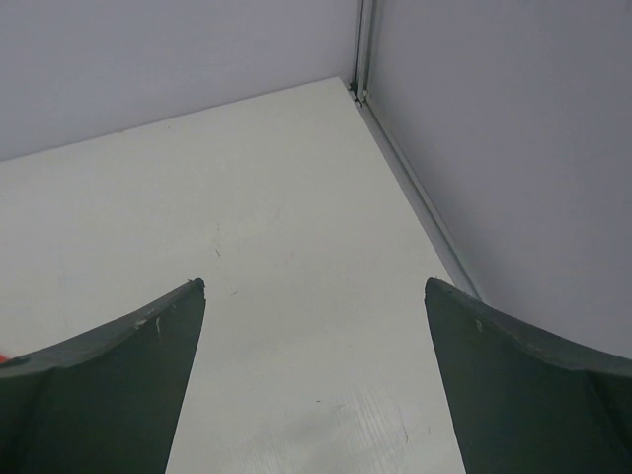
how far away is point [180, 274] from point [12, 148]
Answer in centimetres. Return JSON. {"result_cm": 38.3}
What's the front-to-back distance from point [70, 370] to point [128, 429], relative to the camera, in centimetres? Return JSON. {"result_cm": 2.1}
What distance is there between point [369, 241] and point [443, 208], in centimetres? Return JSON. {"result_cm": 13.2}
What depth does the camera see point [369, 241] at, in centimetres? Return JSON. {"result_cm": 54.9}
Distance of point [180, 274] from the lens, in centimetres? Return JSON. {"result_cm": 53.0}
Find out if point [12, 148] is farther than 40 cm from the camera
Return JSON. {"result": true}
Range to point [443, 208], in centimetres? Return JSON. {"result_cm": 58.3}
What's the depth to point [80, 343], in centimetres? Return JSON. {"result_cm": 8.5}
